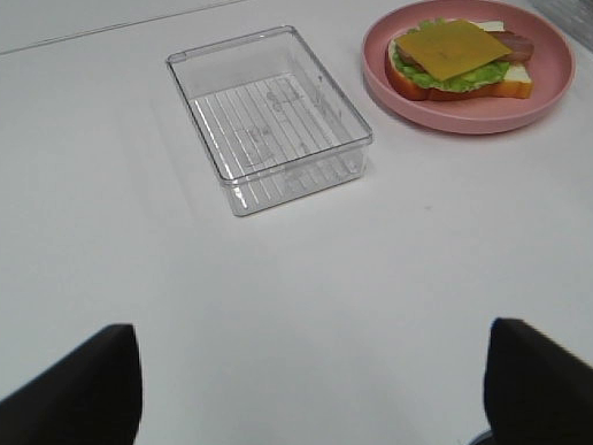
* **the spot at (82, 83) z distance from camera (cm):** 61
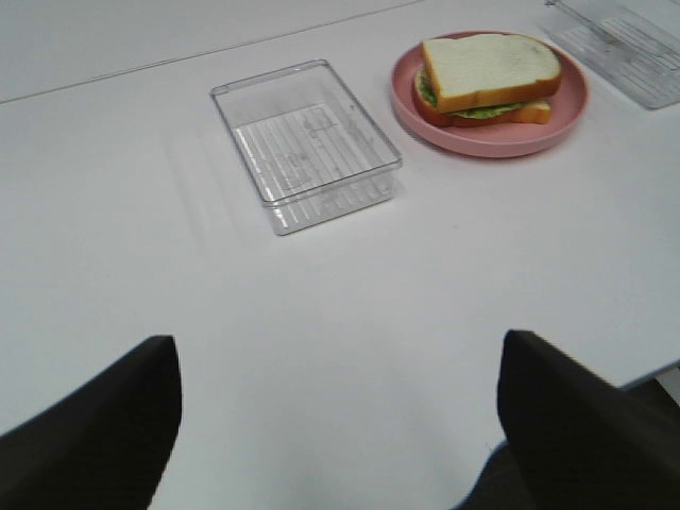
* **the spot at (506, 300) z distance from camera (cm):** 42
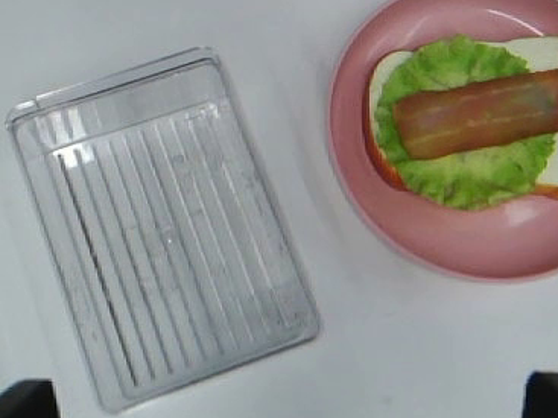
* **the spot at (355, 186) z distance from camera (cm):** 48
